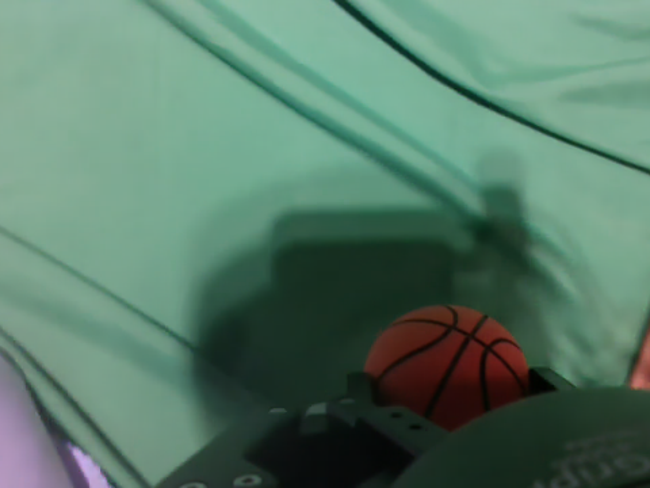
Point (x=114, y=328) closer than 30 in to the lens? yes
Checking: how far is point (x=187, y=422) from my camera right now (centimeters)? 36.0
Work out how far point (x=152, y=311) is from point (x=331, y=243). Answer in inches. 4.2
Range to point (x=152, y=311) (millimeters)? 346
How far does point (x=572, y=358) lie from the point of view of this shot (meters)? 0.372
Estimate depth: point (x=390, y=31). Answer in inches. 12.7
